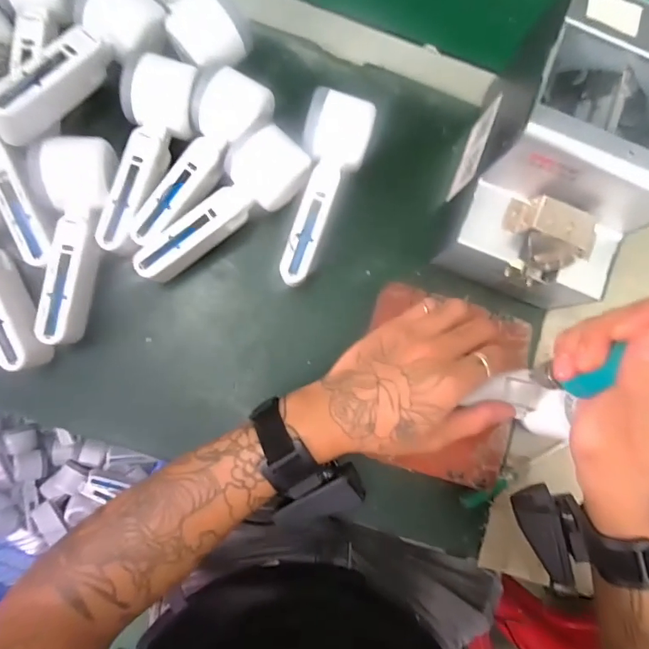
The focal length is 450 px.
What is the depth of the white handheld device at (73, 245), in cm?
36.2
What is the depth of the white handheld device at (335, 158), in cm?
38.3
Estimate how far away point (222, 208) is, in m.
0.351
